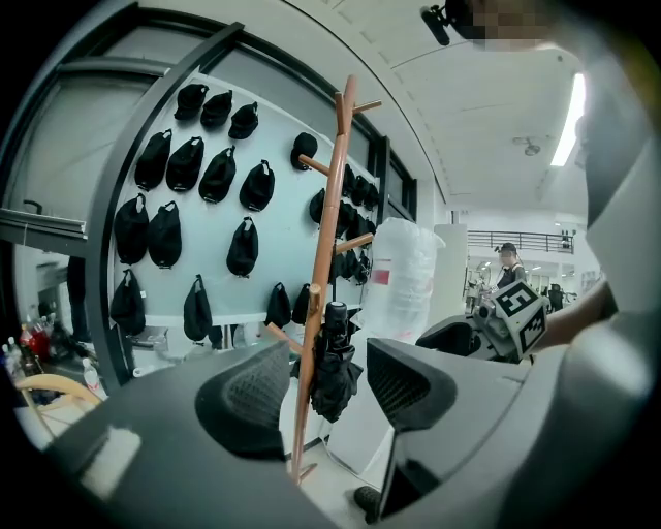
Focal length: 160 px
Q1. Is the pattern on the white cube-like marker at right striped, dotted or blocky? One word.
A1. Blocky

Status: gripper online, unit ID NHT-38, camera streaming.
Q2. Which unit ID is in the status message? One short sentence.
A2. The unit ID is NHT-38.

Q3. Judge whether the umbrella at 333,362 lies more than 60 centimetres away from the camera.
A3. nope

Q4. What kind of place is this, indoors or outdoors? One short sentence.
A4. It's an indoor room with white walls and a white ceiling.

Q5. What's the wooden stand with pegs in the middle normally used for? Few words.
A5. Hanging coats and hats

